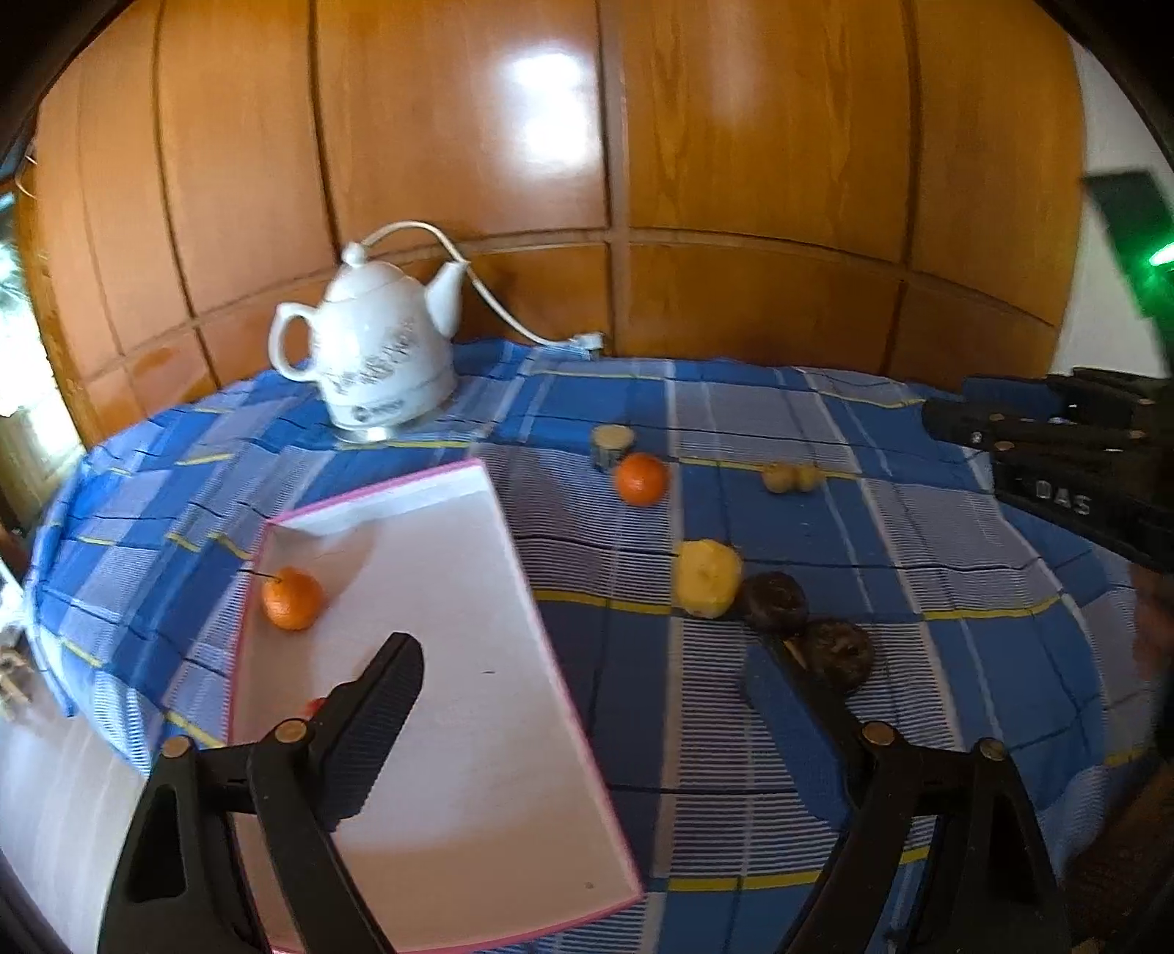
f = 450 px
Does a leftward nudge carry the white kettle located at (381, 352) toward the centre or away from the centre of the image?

away from the centre

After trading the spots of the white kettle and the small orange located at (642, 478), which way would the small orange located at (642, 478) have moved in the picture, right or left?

left

